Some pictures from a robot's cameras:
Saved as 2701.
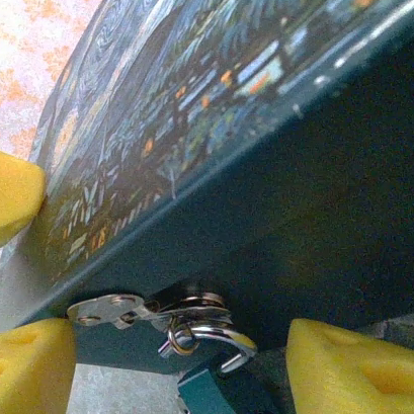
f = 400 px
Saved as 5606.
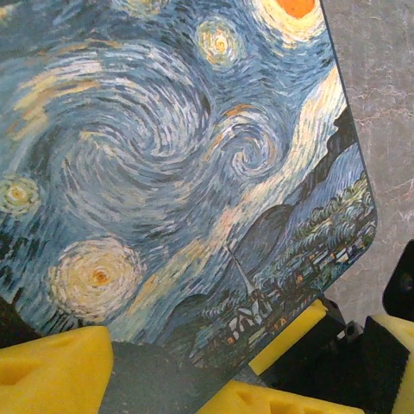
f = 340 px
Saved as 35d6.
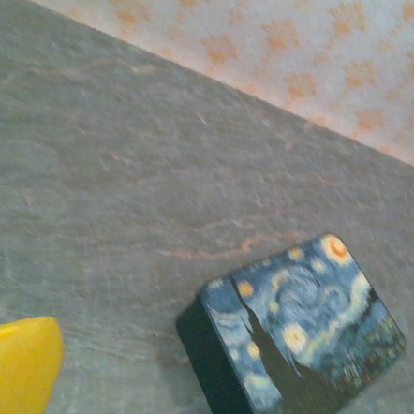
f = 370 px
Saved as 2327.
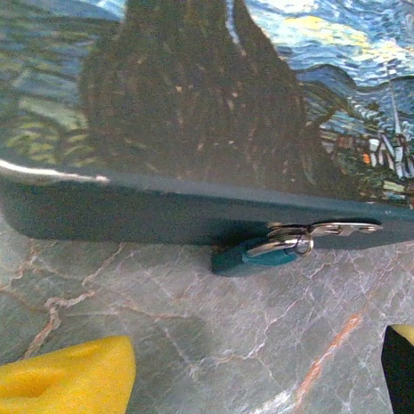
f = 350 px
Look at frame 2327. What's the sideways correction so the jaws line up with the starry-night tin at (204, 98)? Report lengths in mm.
left 11
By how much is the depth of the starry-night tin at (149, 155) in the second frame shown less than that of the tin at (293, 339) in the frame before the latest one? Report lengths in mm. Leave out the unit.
197
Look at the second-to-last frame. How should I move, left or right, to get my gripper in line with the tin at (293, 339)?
right
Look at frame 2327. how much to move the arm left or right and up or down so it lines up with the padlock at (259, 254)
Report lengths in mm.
right 1, then up 10
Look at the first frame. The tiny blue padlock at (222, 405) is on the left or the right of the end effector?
right
